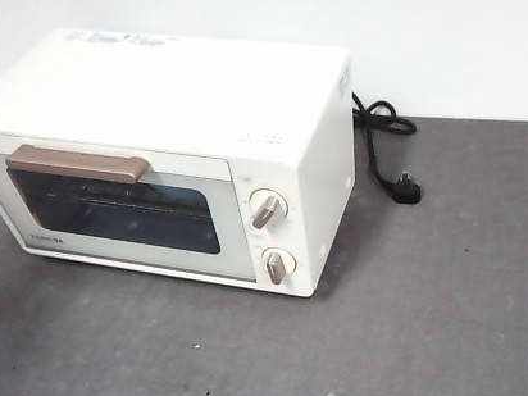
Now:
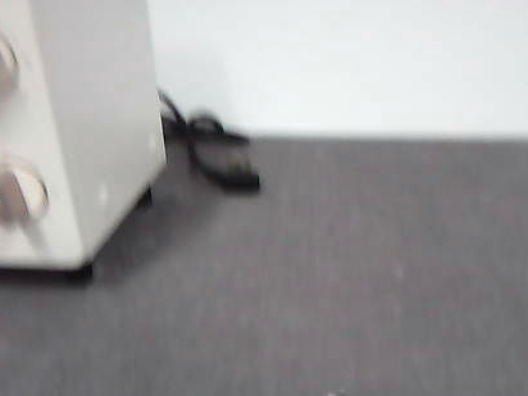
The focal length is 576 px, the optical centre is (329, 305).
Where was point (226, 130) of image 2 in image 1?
[397, 113]
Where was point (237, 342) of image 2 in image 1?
[399, 354]
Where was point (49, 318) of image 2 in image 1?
[293, 324]
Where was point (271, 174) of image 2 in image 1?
[430, 175]
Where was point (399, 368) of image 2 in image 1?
[494, 386]
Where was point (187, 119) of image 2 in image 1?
[367, 107]
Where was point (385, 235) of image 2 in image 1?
[509, 257]
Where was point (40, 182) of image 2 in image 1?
[294, 259]
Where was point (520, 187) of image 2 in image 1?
out of view
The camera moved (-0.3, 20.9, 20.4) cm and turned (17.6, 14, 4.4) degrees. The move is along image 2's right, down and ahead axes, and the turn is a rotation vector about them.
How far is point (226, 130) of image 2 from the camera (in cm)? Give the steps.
Match in image 1: (397, 113)
Lens distortion: small
Without the rotation = (397, 113) rotated by (-17.6, -14, -4.4) degrees = (247, 298)
Disparity in y = 298 − 130 = 168 px
Pixels from centre = 298 − 305 = -7 px
Depth = (focal length × move down − pixels from centre × move ahead) / disparity = (576 × 20.9 − (-7) × 20.4) / 168 = (12038.4 − (-142.8)) / 168 = 12181.2 / 168 = 72.5 cm
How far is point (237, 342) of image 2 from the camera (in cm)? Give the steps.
Match in image 1: (399, 354)
Lens distortion: small
Without the rotation = (399, 354) rotated by (-17.6, -14, -4.4) degrees = (268, 543)
Disparity in y = 543 − 342 = 201 px
Pixels from centre = 543 − 305 = 238 px
Depth = (focal length × move down − pixels from centre × move ahead) / disparity = (576 × 20.9 − 238 × 20.4) / 201 = (12038.4 − 4855.2) / 201 = 7183.2 / 201 = 35.7 cm
